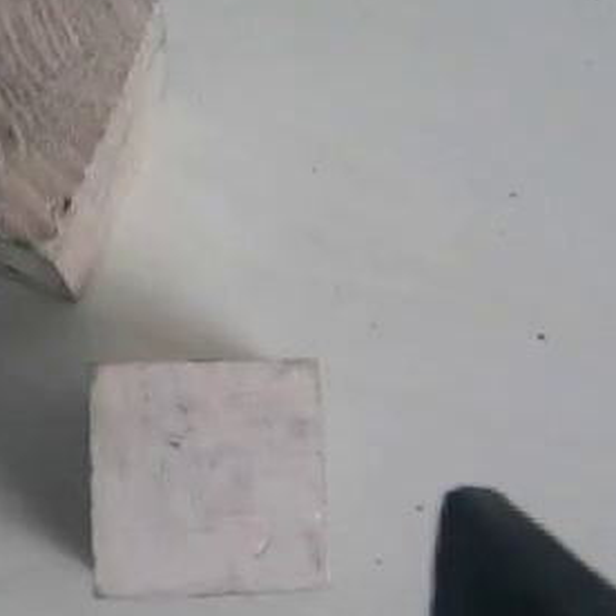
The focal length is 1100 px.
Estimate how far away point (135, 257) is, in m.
0.234
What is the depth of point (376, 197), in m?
0.237
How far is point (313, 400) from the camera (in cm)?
18.3
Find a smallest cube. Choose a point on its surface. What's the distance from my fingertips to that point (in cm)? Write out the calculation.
Where the fingertips would meet: at (179, 552), depth ≈ 12.0 cm
Smallest cube: at (210, 469), depth ≈ 18.0 cm
Forward = object depth - fingertip depth = 18.0 - 12.0 = 6.0 cm
Right of the fingertips ≈ 0.5 cm
Down from the fingertips ≈ 0.2 cm
Total distance = √(forward² + right² + down²) = √(6.0² + 0.5² + 0.2²) = 6.0 cm
